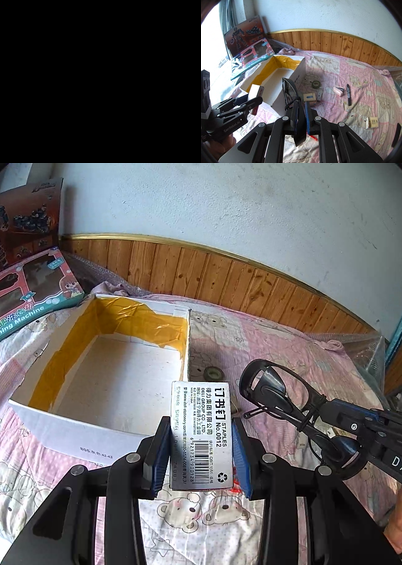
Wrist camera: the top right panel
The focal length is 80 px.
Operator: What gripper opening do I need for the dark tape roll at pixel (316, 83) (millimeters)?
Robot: 50 millimeters
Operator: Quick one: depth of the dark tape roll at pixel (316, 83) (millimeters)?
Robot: 421 millimeters
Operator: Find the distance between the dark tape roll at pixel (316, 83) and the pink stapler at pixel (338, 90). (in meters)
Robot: 0.127 meters
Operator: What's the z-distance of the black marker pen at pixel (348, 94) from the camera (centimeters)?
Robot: 33.5 centimeters
